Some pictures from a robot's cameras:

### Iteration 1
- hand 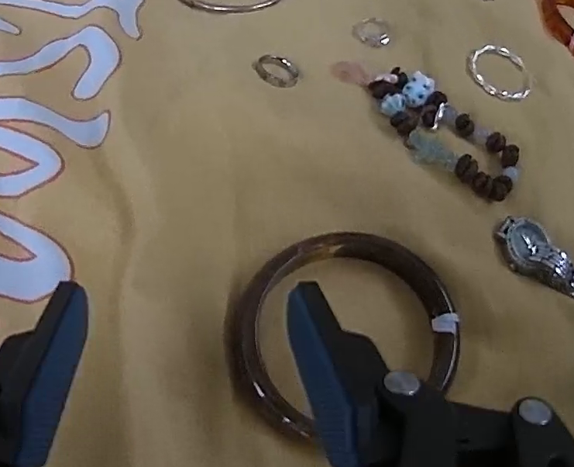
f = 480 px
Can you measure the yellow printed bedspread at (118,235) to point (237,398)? 6.7 centimeters
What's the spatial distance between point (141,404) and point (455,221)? 13.3 centimeters
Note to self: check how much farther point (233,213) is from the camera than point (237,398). 3.0 centimeters

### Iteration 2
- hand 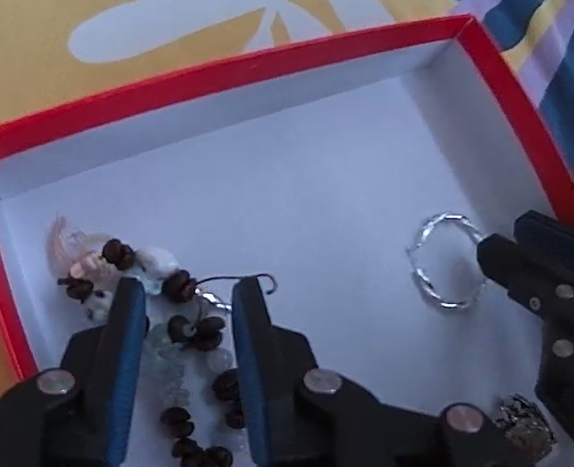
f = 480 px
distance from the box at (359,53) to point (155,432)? 14.7 centimeters

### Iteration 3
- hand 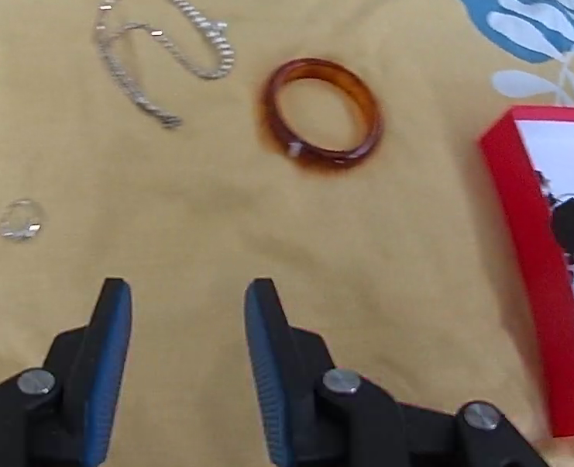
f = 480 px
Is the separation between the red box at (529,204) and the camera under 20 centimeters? No
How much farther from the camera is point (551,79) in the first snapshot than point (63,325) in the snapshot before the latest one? 10.7 centimeters
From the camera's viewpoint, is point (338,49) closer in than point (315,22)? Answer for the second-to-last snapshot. Yes
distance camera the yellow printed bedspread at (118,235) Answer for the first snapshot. 15.5 centimeters
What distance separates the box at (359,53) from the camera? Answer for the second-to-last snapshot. 16.7 centimeters
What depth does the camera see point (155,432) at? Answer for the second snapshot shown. 13.3 centimeters
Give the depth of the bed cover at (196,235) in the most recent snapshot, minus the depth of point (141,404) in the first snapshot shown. 9.5 centimeters
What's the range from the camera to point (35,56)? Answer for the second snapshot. 14.9 centimeters
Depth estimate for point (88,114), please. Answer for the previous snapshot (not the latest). 11.9 centimeters
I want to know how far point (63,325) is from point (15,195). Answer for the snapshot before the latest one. 4.5 centimeters
